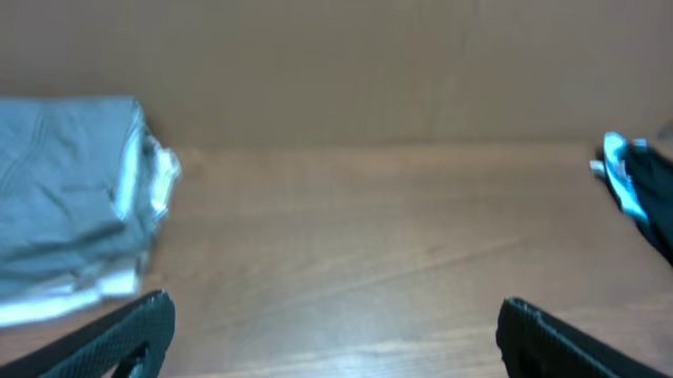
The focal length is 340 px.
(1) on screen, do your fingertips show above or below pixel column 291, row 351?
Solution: Above.
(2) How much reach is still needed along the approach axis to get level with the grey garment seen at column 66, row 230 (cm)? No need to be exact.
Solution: 21 cm.
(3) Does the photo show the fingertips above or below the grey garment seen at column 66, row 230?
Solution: Below.
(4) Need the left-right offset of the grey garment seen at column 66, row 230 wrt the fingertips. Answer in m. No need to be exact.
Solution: Left: 0.27 m.
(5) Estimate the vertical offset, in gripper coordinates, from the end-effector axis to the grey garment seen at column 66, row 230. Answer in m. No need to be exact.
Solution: Down: 0.11 m.
